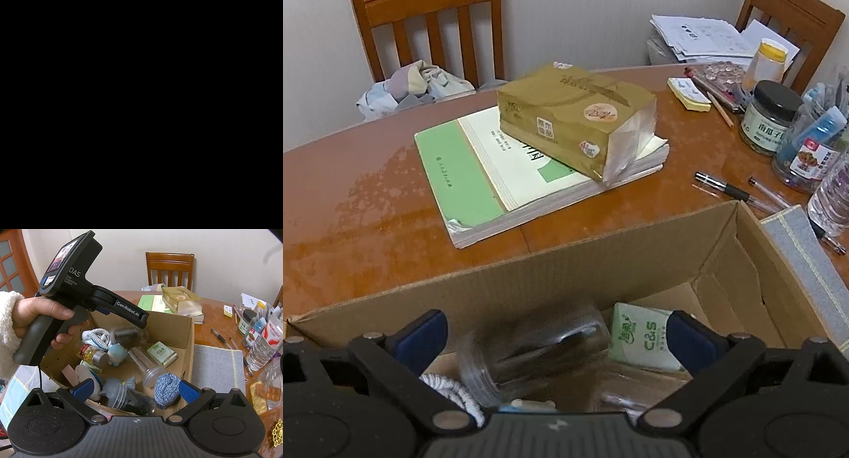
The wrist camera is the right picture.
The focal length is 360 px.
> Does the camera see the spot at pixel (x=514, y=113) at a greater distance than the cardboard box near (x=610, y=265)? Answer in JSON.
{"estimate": true}
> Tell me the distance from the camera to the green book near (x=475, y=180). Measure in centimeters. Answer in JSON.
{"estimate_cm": 33}
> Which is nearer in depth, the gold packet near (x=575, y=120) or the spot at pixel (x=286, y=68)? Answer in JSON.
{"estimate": "gold packet near (x=575, y=120)"}
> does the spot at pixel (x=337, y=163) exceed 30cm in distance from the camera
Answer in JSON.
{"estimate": true}
